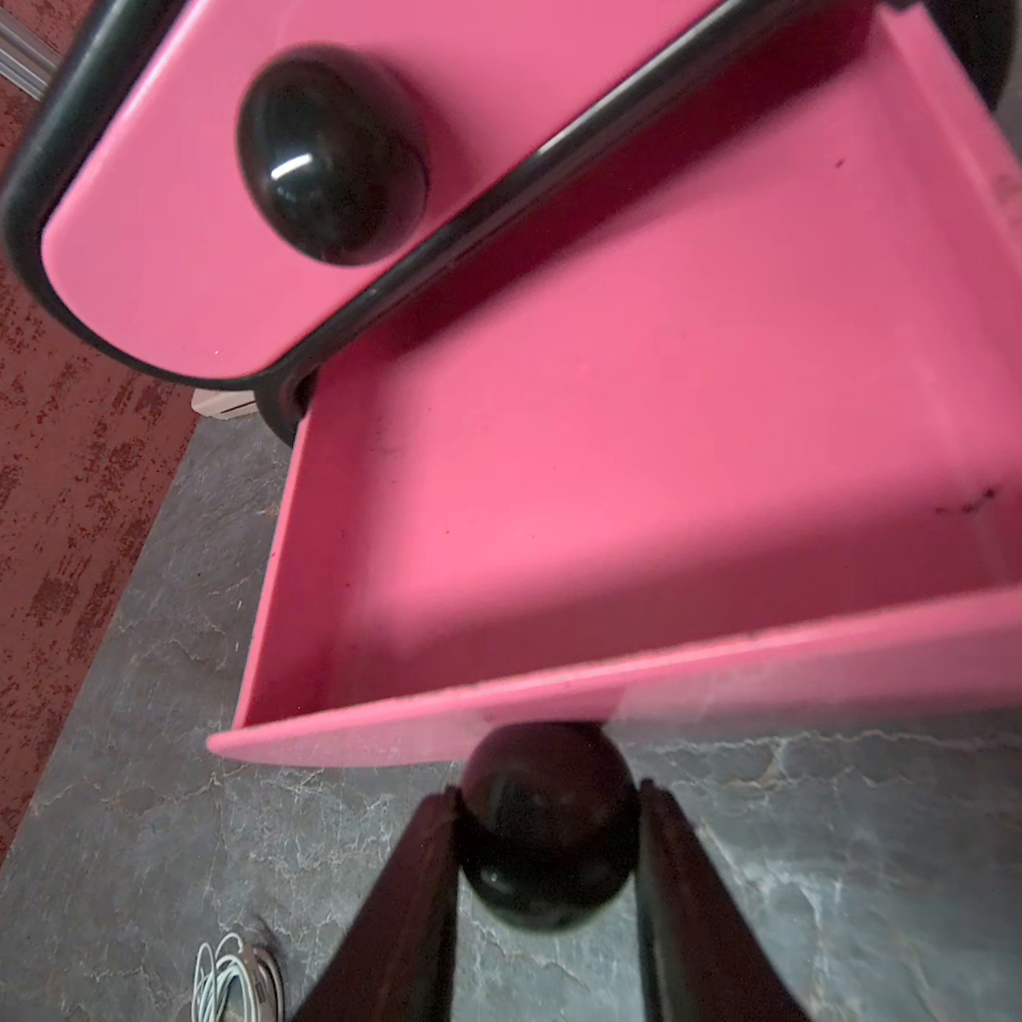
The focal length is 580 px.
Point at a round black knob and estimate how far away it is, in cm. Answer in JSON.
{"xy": [332, 143], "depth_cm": 8.5}
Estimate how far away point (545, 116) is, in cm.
10.3
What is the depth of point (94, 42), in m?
0.094
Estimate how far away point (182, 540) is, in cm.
49.3
